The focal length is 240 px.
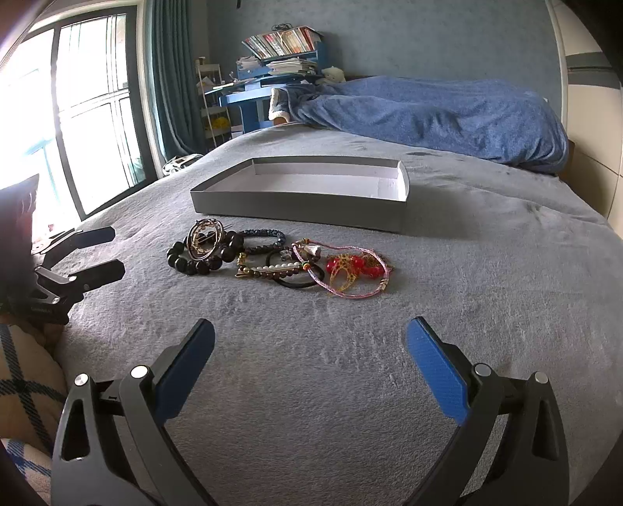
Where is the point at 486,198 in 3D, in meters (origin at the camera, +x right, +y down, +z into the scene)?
(0.323, -0.104, 0.338)

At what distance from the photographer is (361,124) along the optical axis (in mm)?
906

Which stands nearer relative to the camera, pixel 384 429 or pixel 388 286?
pixel 384 429

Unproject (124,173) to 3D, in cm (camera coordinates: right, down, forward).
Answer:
(-163.3, -72.6, 157.2)

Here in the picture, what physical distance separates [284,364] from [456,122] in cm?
105.5

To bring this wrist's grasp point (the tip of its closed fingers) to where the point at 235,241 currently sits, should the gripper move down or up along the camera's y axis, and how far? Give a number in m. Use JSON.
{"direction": "up", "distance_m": 0.051}

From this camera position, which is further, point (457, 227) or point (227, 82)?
point (227, 82)

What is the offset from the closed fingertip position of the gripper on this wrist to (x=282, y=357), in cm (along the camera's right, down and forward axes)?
(-1.7, 2.6, 0.9)

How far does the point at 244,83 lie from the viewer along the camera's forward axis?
4.417 feet

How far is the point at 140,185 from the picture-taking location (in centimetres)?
173.9

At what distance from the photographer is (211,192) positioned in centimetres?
29.5

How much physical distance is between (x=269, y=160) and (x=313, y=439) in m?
0.456

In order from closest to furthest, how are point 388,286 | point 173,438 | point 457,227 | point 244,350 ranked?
point 173,438 → point 244,350 → point 388,286 → point 457,227

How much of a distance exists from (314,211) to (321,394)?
0.197m

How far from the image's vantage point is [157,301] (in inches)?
7.19

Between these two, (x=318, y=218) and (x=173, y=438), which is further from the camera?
(x=318, y=218)

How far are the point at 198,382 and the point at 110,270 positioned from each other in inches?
4.56

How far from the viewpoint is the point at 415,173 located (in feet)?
1.457

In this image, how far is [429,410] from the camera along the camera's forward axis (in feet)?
0.321

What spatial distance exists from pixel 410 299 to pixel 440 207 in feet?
0.658

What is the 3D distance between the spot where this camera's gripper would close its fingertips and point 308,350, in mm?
26

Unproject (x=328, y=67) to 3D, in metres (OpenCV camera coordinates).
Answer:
(0.148, -1.419, 1.402)

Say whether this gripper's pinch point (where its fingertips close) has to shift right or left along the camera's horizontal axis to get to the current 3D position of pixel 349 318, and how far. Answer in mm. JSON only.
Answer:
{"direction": "right", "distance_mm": 27}

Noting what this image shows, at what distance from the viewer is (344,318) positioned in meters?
0.162

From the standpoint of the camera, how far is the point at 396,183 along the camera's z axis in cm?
36.9

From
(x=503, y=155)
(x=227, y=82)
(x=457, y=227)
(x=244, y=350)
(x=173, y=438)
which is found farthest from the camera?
(x=227, y=82)

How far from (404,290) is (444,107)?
39.94 inches
